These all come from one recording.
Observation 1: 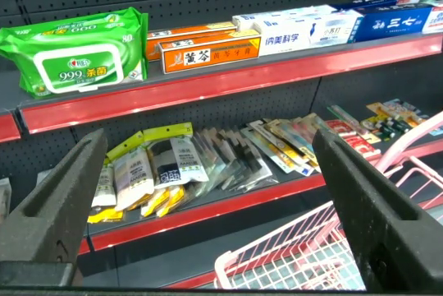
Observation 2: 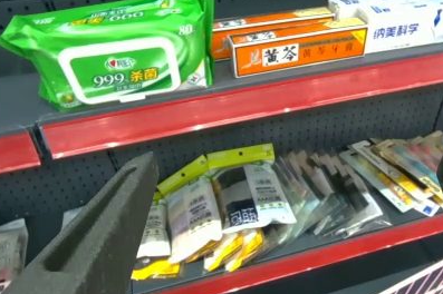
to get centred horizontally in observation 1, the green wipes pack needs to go right.
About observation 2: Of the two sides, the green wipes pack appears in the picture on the left.
